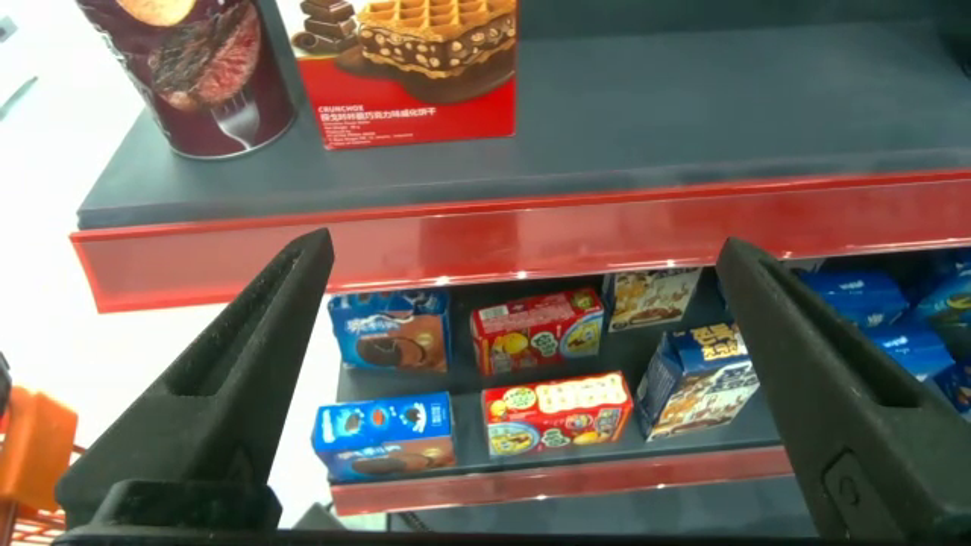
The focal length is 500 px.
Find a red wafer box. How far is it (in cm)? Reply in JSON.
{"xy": [537, 331], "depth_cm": 46.5}
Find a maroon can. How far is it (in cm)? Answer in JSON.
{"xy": [190, 44], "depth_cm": 18.5}
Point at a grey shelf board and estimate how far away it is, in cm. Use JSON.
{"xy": [659, 108], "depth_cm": 23.7}
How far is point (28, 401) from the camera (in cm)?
26.3
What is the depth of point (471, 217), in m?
0.20
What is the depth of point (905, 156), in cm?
21.9
